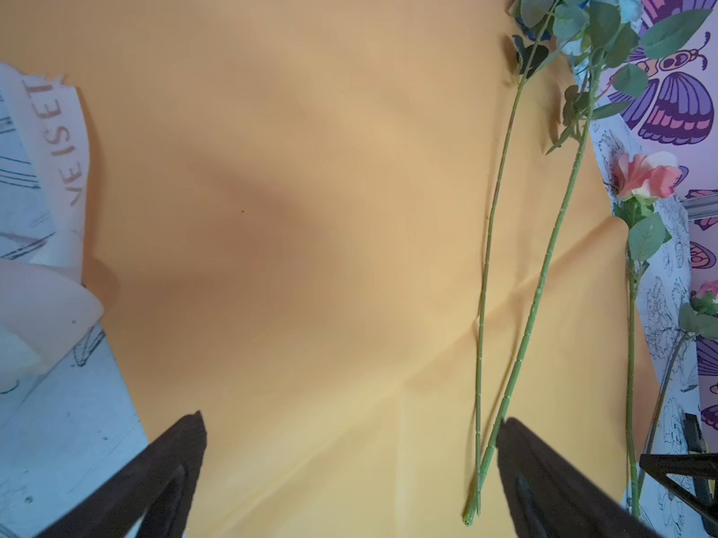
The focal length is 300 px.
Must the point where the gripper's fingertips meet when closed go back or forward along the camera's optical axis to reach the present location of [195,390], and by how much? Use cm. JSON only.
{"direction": "forward", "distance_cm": 4.7}

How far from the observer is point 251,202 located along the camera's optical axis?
0.540 feet

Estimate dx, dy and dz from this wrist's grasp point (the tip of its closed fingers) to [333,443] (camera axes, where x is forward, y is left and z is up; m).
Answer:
(0.081, 0.011, -0.045)

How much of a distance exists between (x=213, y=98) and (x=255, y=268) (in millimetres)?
88

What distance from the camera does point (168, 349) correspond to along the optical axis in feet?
0.450

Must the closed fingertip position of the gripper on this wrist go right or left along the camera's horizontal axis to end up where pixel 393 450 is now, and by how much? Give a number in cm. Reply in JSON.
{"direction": "right", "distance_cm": 2.6}

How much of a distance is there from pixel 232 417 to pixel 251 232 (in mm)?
88

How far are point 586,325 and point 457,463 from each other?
0.245 metres

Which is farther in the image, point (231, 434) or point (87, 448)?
point (231, 434)

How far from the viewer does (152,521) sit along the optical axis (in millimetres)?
78

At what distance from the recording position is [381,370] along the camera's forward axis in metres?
0.200

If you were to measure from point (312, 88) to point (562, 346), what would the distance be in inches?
13.25

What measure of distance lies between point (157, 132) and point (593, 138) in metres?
0.529

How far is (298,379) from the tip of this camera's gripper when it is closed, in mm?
81

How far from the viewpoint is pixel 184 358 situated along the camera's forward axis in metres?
0.140

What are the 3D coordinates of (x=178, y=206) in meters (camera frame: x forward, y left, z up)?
(0.145, 0.089, 0.029)

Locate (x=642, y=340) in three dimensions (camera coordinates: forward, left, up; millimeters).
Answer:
(452, -407, -95)

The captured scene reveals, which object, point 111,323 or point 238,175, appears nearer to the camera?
point 111,323

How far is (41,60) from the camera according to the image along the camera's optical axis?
0.398ft

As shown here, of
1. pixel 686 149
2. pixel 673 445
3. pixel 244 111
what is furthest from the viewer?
pixel 686 149

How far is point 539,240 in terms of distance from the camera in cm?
32.5

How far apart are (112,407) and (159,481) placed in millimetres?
75

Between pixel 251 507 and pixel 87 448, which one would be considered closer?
pixel 87 448

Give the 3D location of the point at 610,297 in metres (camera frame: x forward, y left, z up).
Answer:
(0.405, -0.325, -0.034)

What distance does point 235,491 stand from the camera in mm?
147

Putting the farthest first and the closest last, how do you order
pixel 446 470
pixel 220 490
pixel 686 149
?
pixel 686 149 > pixel 446 470 > pixel 220 490

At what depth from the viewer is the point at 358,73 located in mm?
215
